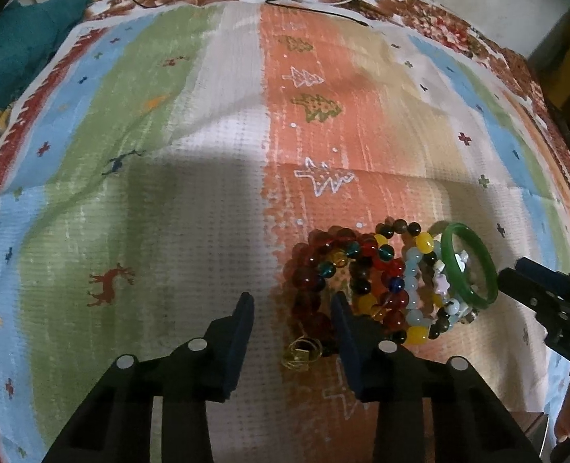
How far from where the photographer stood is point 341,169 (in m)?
0.175

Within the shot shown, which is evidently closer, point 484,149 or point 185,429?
point 185,429

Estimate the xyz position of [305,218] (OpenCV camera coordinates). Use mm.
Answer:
(13, -8, 153)

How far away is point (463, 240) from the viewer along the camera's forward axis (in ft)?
0.558

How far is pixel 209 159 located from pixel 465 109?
1.149 ft

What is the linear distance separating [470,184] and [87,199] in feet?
1.074

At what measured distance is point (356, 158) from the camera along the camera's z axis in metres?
0.183

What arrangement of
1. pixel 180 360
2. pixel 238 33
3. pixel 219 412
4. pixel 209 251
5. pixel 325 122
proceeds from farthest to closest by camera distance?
pixel 238 33
pixel 325 122
pixel 209 251
pixel 219 412
pixel 180 360

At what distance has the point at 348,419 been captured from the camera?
0.353 feet

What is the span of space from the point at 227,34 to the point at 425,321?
367 millimetres

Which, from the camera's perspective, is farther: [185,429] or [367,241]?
[367,241]

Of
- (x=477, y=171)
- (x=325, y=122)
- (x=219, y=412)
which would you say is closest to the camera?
(x=219, y=412)

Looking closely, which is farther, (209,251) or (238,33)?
(238,33)

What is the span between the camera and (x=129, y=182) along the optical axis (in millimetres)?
133

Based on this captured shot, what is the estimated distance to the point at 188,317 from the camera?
0.120m

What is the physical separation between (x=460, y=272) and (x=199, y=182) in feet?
0.595

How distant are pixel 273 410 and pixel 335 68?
31.6 cm

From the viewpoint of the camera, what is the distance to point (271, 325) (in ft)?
0.414

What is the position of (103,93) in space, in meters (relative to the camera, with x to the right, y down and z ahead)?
(-0.193, -0.148, 0.179)

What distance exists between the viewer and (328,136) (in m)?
0.182

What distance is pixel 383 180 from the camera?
175mm

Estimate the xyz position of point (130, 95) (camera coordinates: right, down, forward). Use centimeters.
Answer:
(-15.1, -13.3, 17.9)

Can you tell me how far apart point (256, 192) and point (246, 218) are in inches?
0.74
